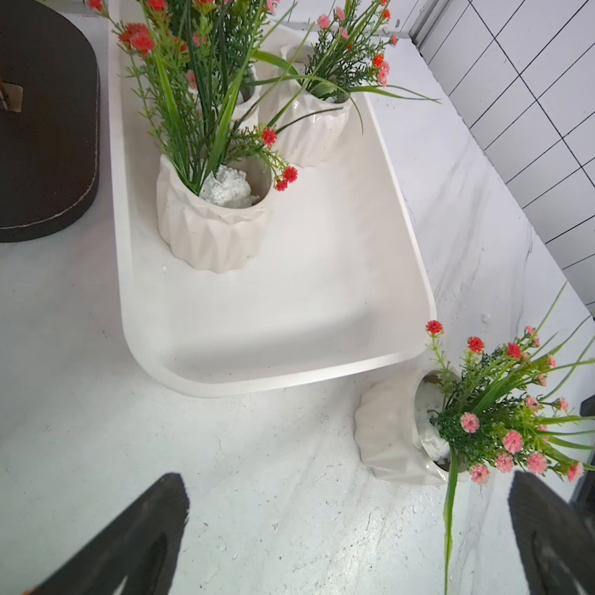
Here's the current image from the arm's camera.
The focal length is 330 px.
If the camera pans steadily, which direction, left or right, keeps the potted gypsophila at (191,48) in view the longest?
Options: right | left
left
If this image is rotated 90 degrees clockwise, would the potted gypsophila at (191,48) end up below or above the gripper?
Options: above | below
above
